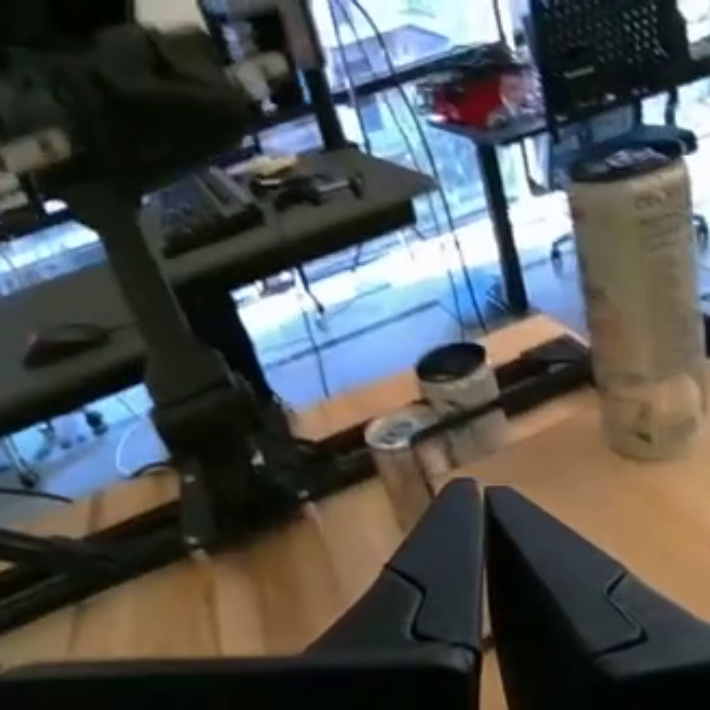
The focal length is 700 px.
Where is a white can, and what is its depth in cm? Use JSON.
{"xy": [629, 184], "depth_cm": 31.1}
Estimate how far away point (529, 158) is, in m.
3.168
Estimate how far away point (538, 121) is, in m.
2.311
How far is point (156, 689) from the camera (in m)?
0.034
